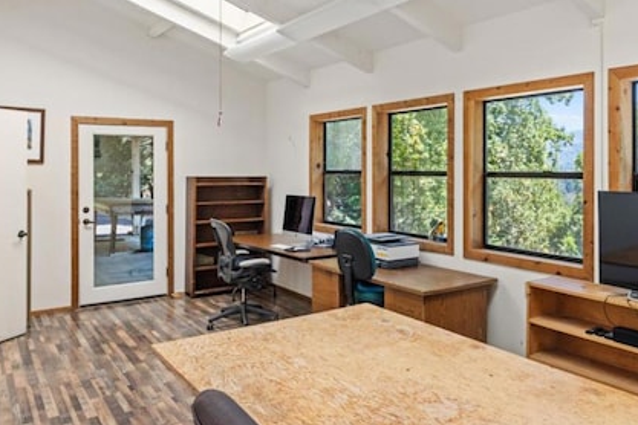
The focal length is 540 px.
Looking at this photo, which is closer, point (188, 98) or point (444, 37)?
point (444, 37)

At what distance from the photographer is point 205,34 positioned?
213 inches

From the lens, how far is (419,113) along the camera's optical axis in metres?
4.78

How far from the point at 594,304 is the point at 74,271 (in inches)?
198

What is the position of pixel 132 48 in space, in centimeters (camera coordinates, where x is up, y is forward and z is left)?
(184, 607, 206)

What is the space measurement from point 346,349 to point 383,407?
20.3 inches

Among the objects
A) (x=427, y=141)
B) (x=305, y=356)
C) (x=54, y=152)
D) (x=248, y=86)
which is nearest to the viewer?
(x=305, y=356)

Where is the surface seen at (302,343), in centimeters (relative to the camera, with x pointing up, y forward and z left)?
(-51, 219, 6)

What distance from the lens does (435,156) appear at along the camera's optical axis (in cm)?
461

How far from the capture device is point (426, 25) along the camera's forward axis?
3.85 metres

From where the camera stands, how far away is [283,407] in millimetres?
1624

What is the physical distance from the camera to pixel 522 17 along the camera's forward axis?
3.58 m

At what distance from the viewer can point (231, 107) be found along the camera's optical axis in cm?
670

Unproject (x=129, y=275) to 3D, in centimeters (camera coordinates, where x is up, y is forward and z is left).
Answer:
(-68, 629, 208)

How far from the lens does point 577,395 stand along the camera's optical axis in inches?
64.5

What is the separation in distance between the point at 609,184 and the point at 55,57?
5.33m

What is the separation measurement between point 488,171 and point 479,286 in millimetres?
915

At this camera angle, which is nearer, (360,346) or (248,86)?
(360,346)

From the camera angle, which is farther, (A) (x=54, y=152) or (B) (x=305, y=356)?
(A) (x=54, y=152)

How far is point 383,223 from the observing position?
16.9 feet

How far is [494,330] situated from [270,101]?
13.8 ft

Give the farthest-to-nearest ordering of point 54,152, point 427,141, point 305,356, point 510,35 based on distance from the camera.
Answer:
point 54,152
point 427,141
point 510,35
point 305,356

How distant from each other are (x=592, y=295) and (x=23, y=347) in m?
4.42
